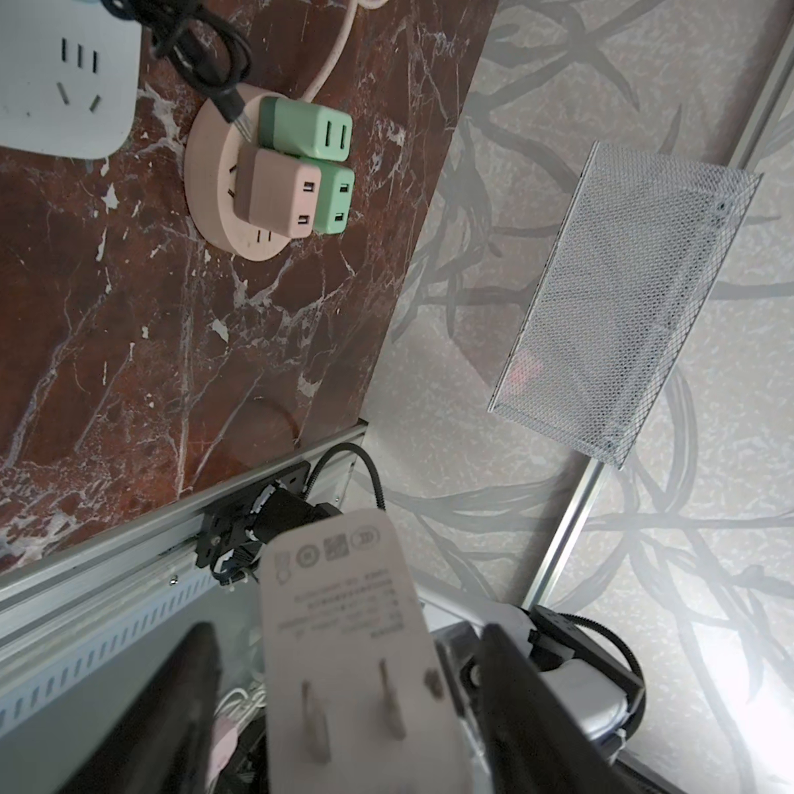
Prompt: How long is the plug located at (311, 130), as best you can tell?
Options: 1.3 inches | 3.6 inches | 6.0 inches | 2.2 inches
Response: 2.2 inches

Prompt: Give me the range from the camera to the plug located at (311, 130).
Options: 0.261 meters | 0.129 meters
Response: 0.261 meters

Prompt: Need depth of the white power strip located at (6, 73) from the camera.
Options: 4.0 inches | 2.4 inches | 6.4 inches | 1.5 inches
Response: 6.4 inches

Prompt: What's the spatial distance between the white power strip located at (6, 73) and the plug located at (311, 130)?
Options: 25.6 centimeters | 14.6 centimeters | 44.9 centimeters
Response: 14.6 centimeters

